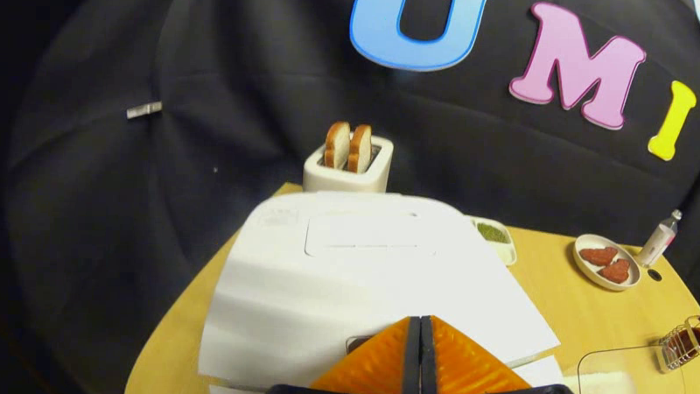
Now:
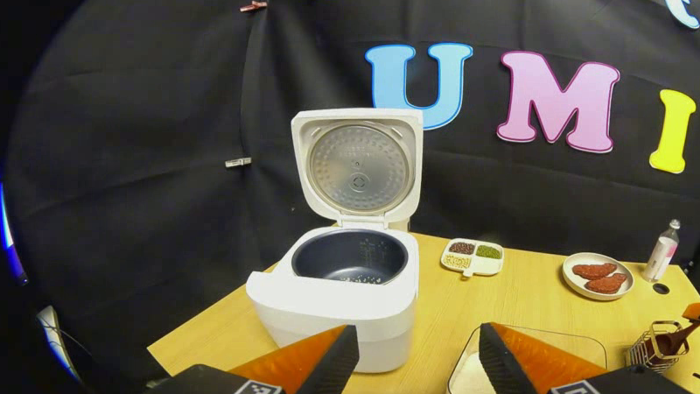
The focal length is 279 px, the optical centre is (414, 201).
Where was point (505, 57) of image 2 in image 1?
[536, 6]
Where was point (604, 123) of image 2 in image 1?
[621, 100]
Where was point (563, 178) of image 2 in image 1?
[566, 148]
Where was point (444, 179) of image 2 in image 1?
[429, 132]
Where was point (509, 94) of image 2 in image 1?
[533, 47]
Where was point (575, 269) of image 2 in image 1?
[583, 253]
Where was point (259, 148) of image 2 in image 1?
[173, 89]
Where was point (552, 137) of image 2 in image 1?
[568, 104]
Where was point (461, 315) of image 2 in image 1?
hidden
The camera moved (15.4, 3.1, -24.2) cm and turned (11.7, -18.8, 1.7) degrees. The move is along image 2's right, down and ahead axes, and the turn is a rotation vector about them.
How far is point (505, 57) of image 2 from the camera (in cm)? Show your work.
In image 1: (536, 6)
Lens distortion: too large to triangulate
Estimated depth ≈ 68.2 cm
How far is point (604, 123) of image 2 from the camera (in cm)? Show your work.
In image 1: (621, 100)
Lens distortion: too large to triangulate
Estimated depth ≈ 64.4 cm
